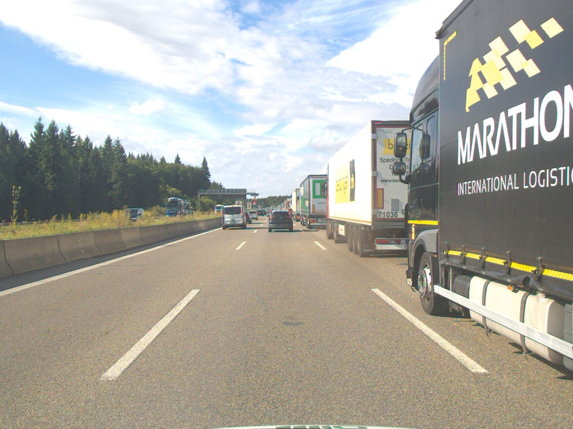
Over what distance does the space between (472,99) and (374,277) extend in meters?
6.98

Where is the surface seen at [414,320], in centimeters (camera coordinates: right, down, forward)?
(179, 141, 809)

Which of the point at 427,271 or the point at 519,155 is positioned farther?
the point at 427,271

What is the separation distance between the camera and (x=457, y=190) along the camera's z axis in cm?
723

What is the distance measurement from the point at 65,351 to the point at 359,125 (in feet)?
38.7

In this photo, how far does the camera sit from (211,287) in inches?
460

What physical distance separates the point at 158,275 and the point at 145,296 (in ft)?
11.9

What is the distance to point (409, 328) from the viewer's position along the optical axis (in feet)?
25.2

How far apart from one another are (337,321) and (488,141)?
3.20 meters

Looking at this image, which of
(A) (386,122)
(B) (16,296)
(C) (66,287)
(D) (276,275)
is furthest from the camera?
(A) (386,122)

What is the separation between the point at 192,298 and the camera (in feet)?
33.1

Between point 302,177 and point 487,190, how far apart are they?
37926mm

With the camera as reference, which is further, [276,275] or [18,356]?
[276,275]

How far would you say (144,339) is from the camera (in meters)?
6.89

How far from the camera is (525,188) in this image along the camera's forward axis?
5.26m

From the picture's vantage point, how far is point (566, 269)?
4.50 metres

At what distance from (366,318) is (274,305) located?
5.55ft

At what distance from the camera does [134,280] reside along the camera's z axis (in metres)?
12.8

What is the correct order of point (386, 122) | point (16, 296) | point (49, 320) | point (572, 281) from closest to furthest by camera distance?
point (572, 281) < point (49, 320) < point (16, 296) < point (386, 122)

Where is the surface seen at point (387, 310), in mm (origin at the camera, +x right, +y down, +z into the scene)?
(1578, 1425, 9034)

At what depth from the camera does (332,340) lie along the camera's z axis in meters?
6.96

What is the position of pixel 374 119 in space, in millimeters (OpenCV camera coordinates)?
(2487, -2574, 16387)
